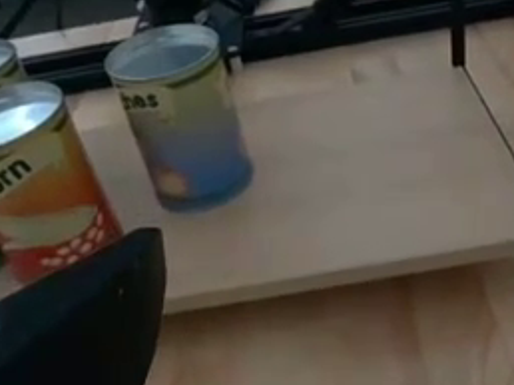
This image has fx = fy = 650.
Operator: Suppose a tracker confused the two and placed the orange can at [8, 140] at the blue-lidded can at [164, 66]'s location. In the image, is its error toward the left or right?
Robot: right
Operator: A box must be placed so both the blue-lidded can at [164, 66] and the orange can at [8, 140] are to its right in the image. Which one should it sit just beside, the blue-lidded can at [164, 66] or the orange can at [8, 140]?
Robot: the orange can
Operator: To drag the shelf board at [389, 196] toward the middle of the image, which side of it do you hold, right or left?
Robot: left
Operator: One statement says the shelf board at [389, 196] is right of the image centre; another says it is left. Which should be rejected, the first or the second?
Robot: the second
